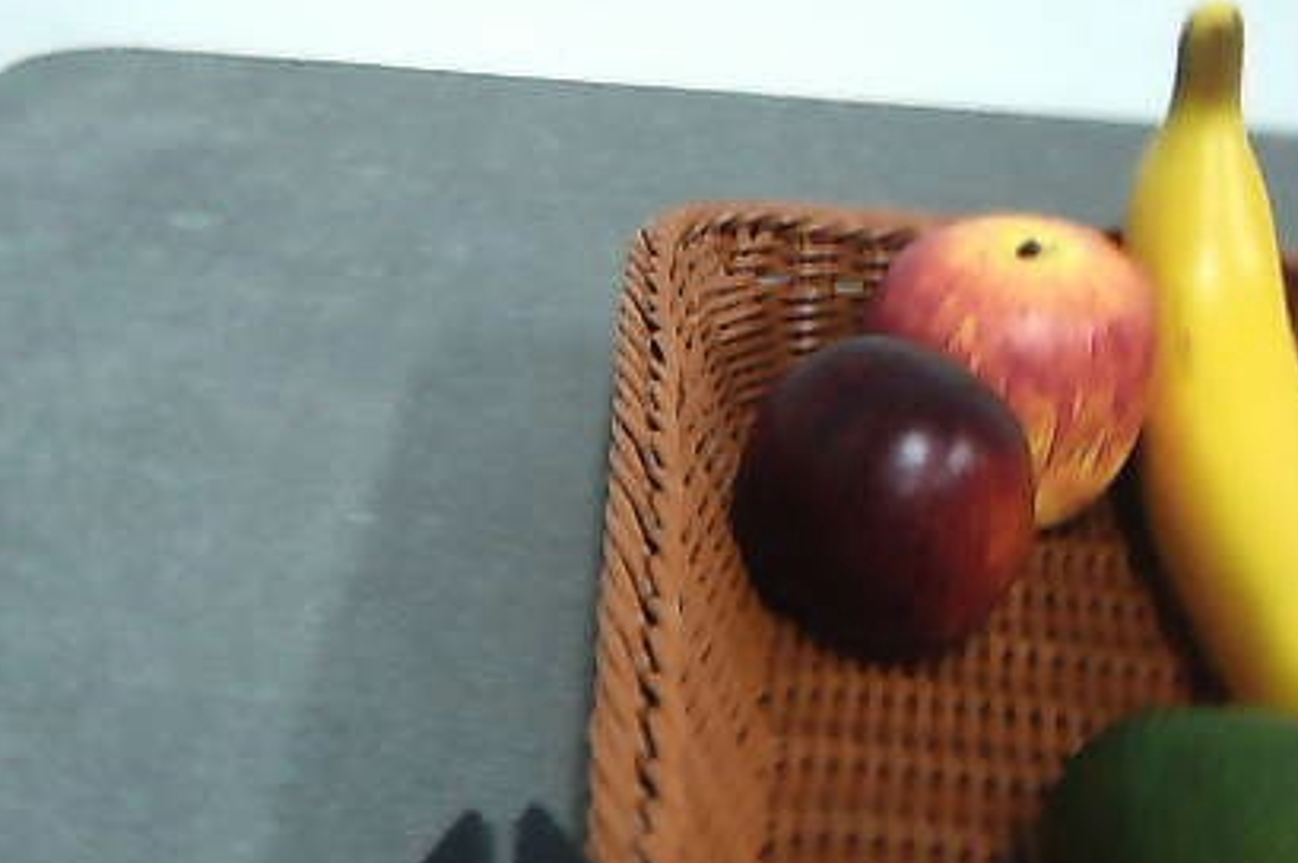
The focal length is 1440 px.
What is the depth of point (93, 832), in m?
0.274
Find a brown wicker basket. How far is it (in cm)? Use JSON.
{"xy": [690, 696], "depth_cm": 23.6}
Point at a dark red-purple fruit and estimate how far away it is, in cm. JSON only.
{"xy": [890, 496], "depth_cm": 29.1}
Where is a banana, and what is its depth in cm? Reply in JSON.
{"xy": [1267, 471], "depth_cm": 31.8}
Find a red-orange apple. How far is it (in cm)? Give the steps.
Location: (1023, 337)
Opposite edges: (947, 222), (1131, 448)
Span in pixels = sqrt((1131 - 947)^2 + (448 - 222)^2) = 291 px
Physical span: about 7.0 cm
Depth = focal length * physical span / span in pixels = 1440 * 7.0 / 291 = 34.6 cm
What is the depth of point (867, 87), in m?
0.693
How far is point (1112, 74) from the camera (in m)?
0.685
